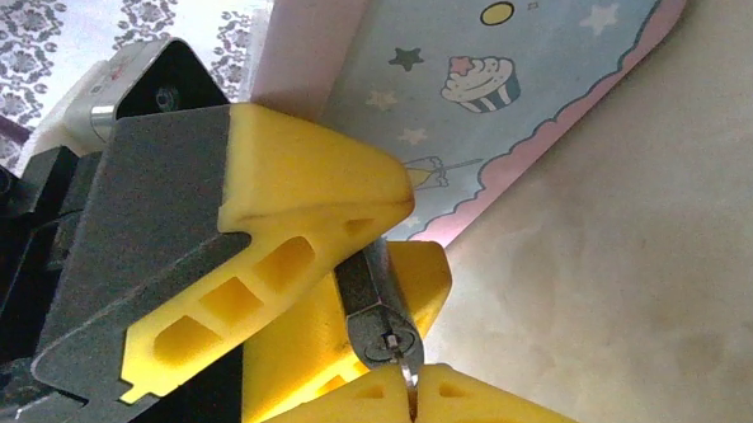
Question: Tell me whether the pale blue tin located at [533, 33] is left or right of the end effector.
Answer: Right.

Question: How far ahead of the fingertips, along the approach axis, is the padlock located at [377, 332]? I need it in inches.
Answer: Around 0.3 inches.

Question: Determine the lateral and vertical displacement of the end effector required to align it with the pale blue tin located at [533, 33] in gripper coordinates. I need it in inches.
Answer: Right: 0.9 inches, up: 2.4 inches.

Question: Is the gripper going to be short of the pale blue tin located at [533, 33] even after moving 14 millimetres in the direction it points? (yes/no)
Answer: Yes.

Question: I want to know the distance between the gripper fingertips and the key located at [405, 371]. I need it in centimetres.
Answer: Around 1.0 centimetres.

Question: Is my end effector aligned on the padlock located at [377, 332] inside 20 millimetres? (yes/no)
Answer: Yes.

